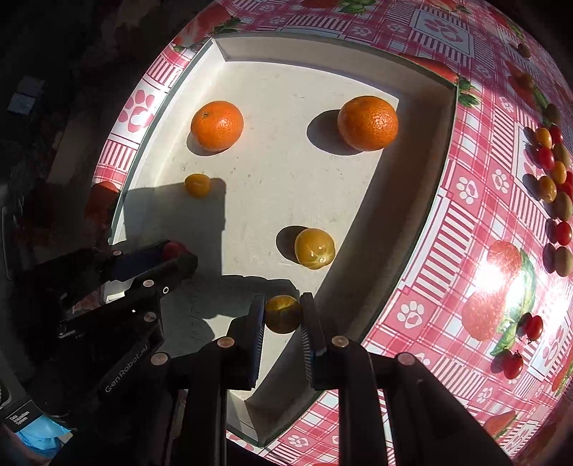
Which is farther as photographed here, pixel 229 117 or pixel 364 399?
pixel 229 117

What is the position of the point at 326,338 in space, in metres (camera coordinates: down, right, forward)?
(0.037, 0.018, 0.080)

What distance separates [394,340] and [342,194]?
10.5cm

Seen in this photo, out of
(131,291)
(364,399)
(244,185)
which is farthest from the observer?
(244,185)

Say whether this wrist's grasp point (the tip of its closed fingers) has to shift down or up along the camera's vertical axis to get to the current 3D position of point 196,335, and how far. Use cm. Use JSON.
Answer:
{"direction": "down", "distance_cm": 4.1}

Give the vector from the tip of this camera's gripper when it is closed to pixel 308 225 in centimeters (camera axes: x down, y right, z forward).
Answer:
(-4.8, 1.6, 1.2)

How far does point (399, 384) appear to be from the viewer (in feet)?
0.177

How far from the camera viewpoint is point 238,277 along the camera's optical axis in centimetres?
15.5

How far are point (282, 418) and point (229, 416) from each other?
0.044 meters

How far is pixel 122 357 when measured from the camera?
6.5 cm

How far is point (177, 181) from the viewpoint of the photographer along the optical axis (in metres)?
0.174

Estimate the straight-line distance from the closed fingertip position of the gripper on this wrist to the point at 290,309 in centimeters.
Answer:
2.2

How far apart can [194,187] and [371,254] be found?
13.0 centimetres

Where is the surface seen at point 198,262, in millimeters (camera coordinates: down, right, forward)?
(14, -65, 165)

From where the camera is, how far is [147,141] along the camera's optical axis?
152 mm

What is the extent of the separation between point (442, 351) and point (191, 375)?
0.160m

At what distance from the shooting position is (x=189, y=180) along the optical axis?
0.484 ft

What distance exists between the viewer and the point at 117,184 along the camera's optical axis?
0.182 m

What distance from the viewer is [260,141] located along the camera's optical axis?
0.496 ft

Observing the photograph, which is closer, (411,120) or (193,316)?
(411,120)

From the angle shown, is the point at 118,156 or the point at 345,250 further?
the point at 118,156

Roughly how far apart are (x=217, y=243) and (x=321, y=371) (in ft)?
0.396

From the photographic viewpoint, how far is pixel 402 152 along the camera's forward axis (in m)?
0.123

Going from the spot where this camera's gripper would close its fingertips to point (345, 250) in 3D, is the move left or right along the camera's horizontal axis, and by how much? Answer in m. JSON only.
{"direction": "right", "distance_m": 0.039}

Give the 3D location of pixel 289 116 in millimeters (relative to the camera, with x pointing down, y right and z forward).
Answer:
(-95, 6, 145)

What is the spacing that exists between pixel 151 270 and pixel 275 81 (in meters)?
0.176

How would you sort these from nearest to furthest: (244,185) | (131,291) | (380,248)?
(131,291) < (380,248) < (244,185)
